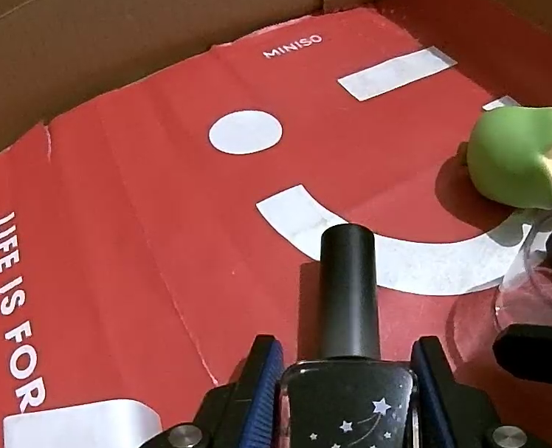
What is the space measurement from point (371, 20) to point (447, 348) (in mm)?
204

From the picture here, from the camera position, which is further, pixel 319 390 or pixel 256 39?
pixel 256 39

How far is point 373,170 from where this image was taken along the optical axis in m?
0.175

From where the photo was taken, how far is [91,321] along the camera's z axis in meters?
0.146

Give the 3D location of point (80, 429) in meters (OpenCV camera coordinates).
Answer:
(-0.050, 0.050, 0.098)

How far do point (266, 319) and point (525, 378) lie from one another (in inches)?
3.11

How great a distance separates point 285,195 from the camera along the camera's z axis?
16.9 cm

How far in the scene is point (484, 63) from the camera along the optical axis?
0.696 ft

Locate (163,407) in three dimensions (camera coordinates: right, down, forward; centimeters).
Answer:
(-3.5, 5.3, 12.5)

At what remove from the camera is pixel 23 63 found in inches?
7.68

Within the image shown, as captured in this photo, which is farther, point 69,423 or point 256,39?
point 256,39

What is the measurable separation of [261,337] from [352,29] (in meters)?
0.195

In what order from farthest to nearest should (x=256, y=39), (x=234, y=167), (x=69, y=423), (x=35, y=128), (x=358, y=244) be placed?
(x=256, y=39), (x=35, y=128), (x=234, y=167), (x=358, y=244), (x=69, y=423)

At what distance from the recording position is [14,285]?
160 mm

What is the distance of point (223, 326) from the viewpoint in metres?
0.139

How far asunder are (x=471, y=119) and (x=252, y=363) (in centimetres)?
15.0

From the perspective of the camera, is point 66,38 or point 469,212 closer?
point 469,212

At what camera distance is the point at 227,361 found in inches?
5.18

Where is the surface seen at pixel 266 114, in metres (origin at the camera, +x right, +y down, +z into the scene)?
(-0.005, -0.050, 0.203)

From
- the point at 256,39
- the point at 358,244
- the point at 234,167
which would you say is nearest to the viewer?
the point at 358,244

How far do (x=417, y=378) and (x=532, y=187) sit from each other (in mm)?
77

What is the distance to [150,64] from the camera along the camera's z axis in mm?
232

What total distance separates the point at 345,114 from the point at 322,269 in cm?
9.5
